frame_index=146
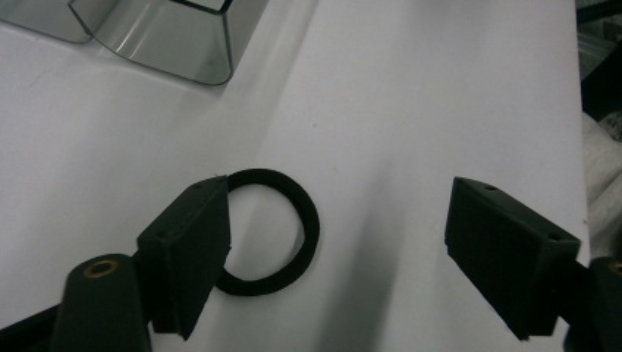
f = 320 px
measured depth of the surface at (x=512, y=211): 71 mm
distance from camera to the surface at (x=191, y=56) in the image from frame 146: 126 mm
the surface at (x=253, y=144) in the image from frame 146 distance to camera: 136 mm
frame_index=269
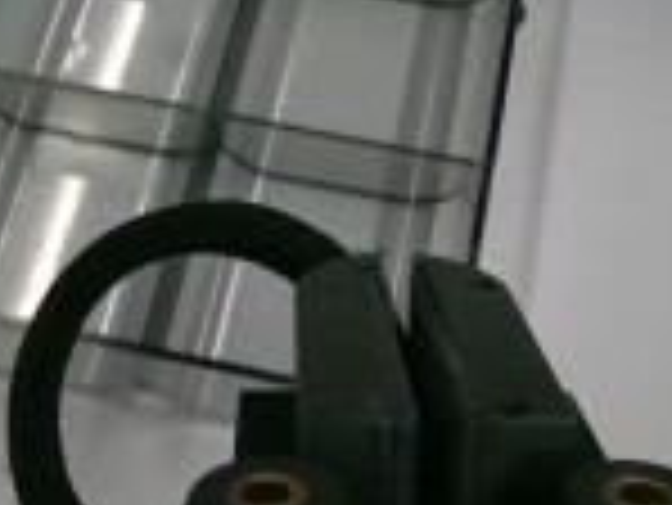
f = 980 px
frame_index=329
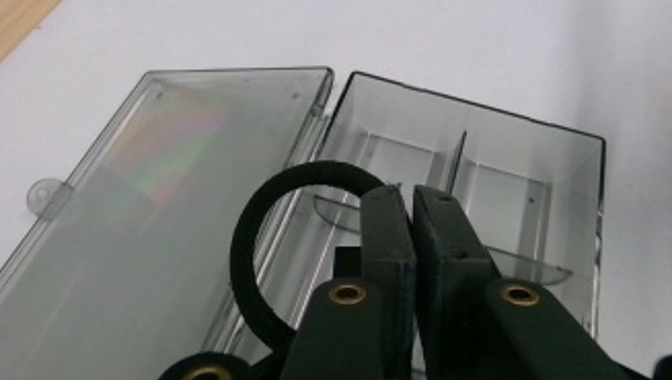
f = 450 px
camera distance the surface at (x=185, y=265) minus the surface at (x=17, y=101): -49 mm
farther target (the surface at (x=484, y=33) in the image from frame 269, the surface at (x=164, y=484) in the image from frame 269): the surface at (x=484, y=33) in the image from frame 269
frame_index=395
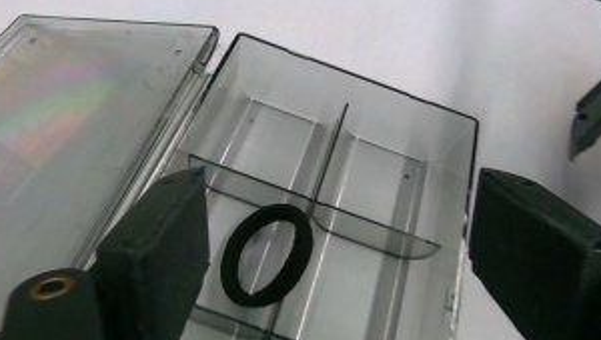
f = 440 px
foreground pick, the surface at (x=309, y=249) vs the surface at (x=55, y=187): the surface at (x=309, y=249)
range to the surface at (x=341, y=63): 267 mm
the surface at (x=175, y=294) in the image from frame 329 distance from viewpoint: 208 mm
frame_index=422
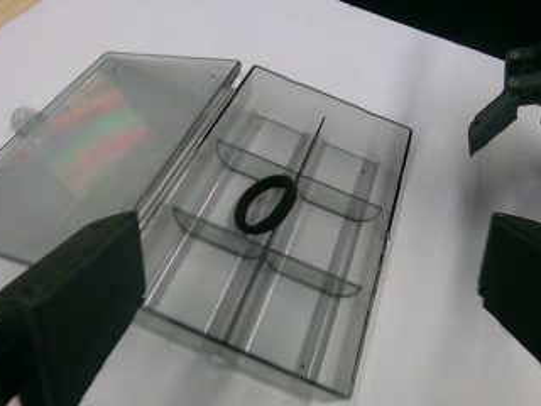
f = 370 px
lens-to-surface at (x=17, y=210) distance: 226 mm
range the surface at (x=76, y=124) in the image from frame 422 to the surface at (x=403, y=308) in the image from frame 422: 258 mm
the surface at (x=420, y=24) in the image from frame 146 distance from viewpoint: 172 mm
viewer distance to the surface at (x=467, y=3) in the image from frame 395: 316 mm
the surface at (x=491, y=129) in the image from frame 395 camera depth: 262 mm
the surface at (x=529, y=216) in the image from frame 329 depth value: 223 mm
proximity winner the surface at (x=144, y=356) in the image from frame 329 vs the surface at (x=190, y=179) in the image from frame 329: the surface at (x=144, y=356) in the image from frame 329
